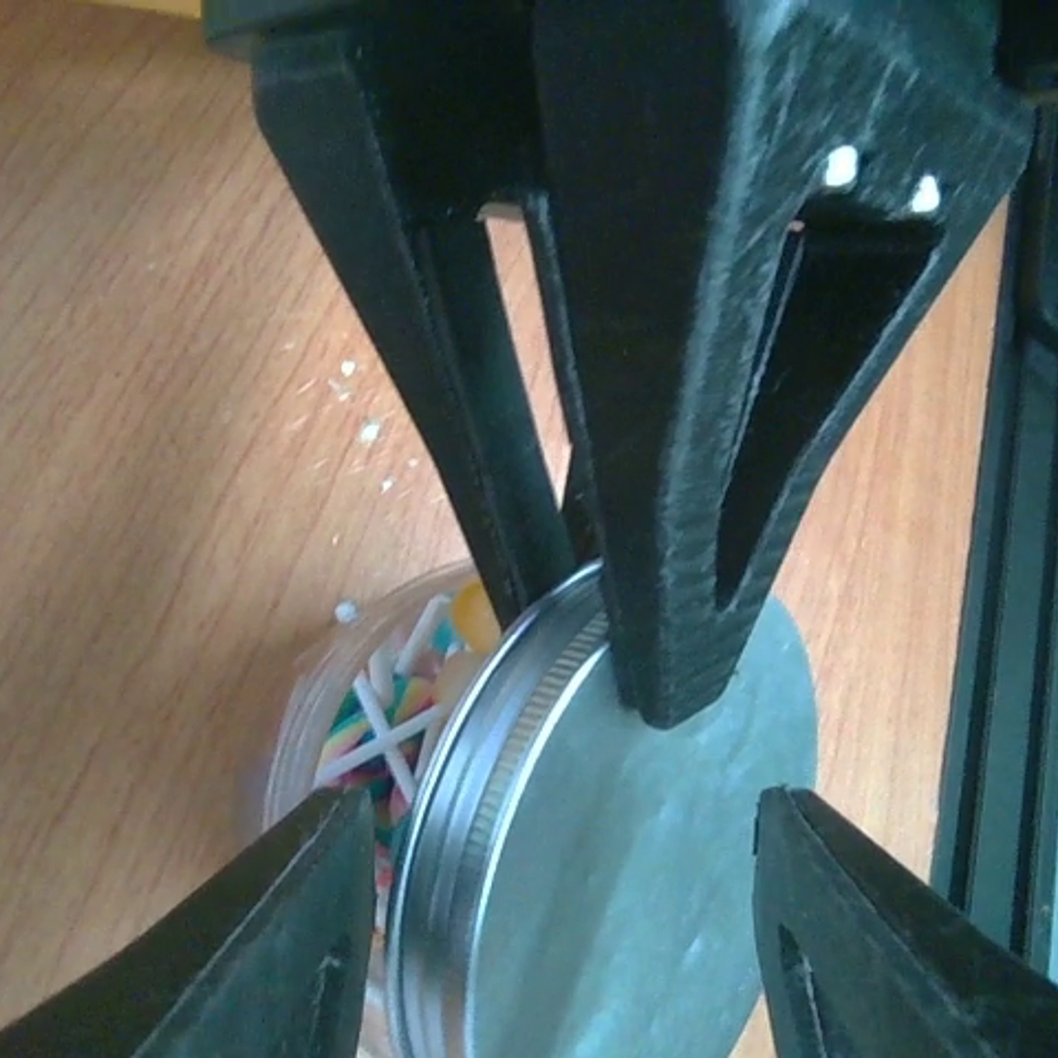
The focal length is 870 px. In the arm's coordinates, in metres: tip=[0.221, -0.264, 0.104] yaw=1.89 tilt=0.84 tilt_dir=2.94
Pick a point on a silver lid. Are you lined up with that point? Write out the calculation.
Silver lid: pixel (574, 902)
Going straight down, the gripper lands at: (558, 842)
Error right in the image ≈ 0.006 m
Error up in the image ≈ -0.007 m
Image right, in the arm's axes = (cos(yaw), sin(yaw)) = (cos(1.89), sin(1.89)) = (-0.314, 0.949)
Image up, in the arm's axes = (-sin(yaw), cos(yaw)) = (-0.949, -0.314)
Move = error right · image right + error up · image up = 0.006 · (-0.314, 0.949) + (-0.007) · (-0.949, -0.314) = (0.005, 0.008) m
New position = tip + move = (0.221, -0.264) + (0.005, 0.008) = (0.226, -0.256) m
Length of the move = √(0.005² + 0.008²) = 0.009 m
Lined up (within 0.02 m)? 0.009 < 0.02, so yes
